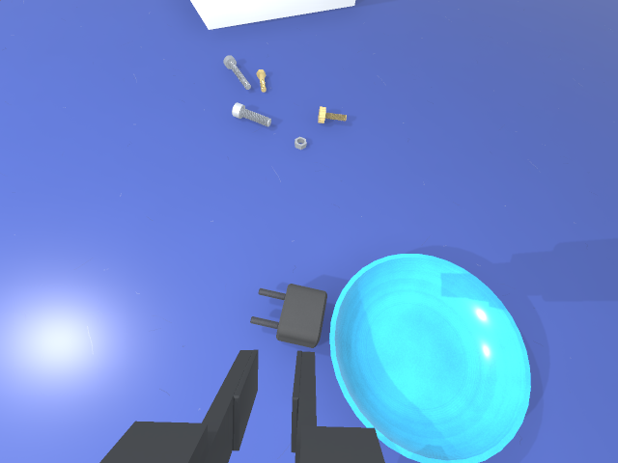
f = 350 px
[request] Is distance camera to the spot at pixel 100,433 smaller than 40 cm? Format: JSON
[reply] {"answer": true}
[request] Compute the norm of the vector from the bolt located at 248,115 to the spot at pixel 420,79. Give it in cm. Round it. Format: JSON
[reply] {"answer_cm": 20}
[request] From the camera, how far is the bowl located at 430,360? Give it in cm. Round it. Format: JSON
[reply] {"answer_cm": 22}
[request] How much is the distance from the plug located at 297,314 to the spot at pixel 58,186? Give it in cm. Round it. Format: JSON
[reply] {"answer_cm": 20}
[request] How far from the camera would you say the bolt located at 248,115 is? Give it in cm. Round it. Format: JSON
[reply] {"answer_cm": 31}
